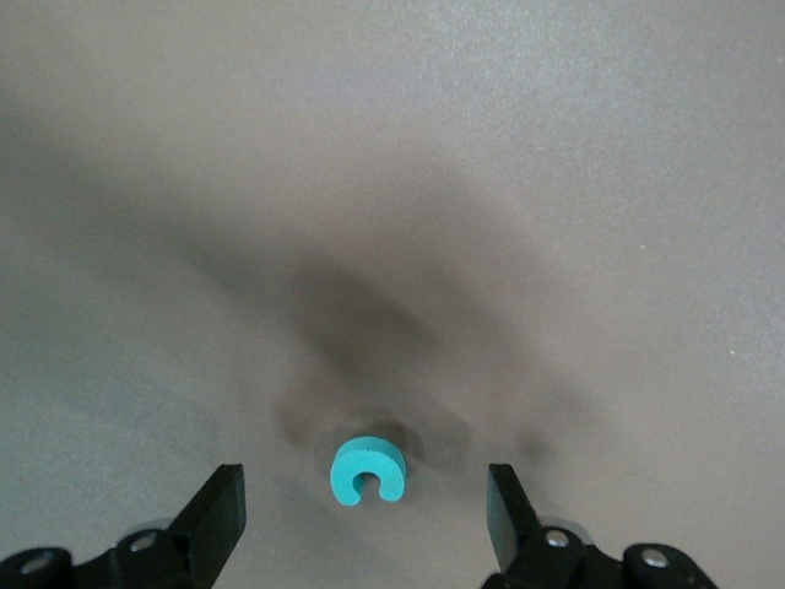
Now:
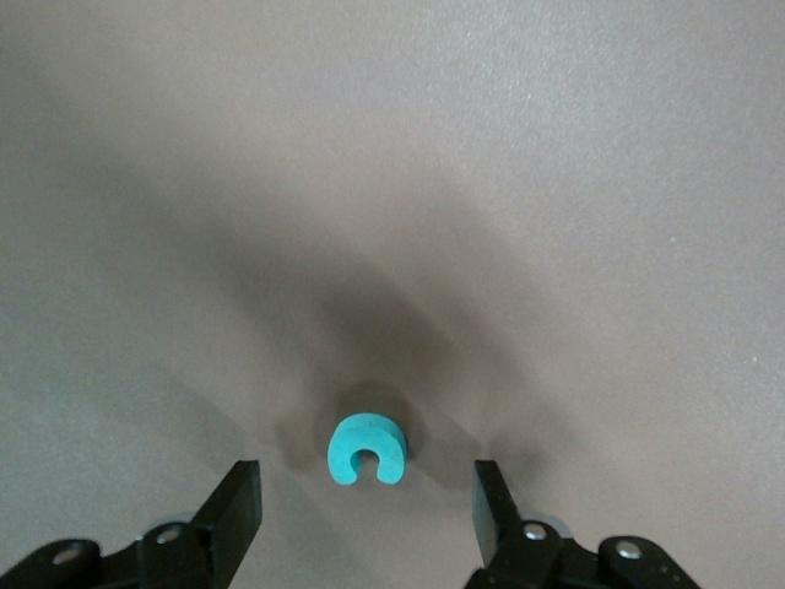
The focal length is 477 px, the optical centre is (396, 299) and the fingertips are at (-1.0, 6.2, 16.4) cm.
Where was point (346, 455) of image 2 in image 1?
[348, 479]
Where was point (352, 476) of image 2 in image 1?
[355, 497]
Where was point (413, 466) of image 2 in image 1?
[421, 470]
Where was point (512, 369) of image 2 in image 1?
[518, 356]
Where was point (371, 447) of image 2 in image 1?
[371, 469]
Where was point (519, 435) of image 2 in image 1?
[531, 427]
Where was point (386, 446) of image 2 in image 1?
[386, 467]
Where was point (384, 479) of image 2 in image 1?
[387, 497]
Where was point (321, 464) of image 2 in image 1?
[323, 473]
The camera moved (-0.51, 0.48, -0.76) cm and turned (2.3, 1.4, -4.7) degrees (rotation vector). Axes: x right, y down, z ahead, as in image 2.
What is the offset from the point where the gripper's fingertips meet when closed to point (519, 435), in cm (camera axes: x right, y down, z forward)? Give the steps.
Match in image 1: (531, 427)
Lens distortion: small
With the camera's turn undone = (531, 427) rotated by (-2.3, -1.4, 4.7) degrees = (508, 457)
Shift in y = 457 - 435 = 22 px
Pixels from centre = 457 - 299 = 158 px
Depth = (focal length * move down - pixels from centre * move ahead) / shift = (477 * 0.48 - 158 * (-0.76)) / 22 = (228.96 - (-120.08)) / 22 = 349.04 / 22 = 15.9 cm
Right of the camera = (x - centre x) * depth / focal length = (519 - 396) * 15.9 / 477 = 4.1 cm
Down from the camera = (y - centre y) * depth / focal length = (435 - 299) * 15.9 / 477 = 4.5 cm
From the fingertips = (right, down, depth) - fingertips = (4.1, 4.5, 15.9) - (-1.0, 6.2, 16.4) = (5.1, -1.7, -0.5) cm
Between the fingers? no
